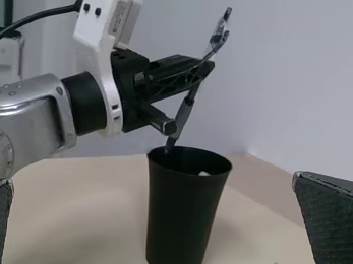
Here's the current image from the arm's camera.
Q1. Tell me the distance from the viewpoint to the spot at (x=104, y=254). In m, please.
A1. 0.413 m

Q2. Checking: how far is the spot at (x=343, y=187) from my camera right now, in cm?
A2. 8.8 cm

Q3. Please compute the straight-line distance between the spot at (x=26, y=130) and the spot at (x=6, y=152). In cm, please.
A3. 2.2 cm

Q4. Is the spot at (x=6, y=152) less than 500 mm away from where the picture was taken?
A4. yes

